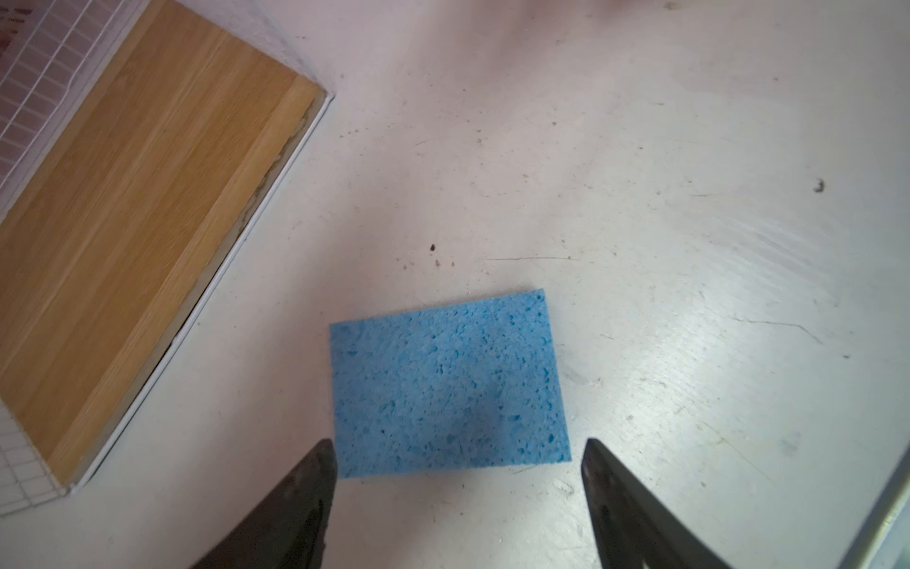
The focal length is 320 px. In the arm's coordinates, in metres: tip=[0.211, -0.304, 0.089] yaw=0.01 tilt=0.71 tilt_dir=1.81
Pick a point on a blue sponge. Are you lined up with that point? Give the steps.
Blue sponge: at (447, 382)
Where the gripper would land, going straight down: (481, 419)
Error right in the picture ≈ -0.018 m
Error up in the picture ≈ 0.017 m
Picture right, in the arm's axes = (cos(yaw), sin(yaw)) = (cos(0.01), sin(0.01)) = (1.000, 0.010)
Picture up, in the arm's axes = (-sin(yaw), cos(yaw)) = (-0.010, 1.000)
Move = error right · picture right + error up · picture up = -0.018 · (1.000, 0.010) + 0.017 · (-0.010, 1.000) = (-0.018, 0.017) m
Goal = tip + move = (0.211, -0.304) + (-0.018, 0.017) = (0.193, -0.287) m
Distance to move = √((-0.018)² + 0.017²) = 0.025 m
Lined up (within 0.02 m)? 0.025 ≥ 0.02, so no
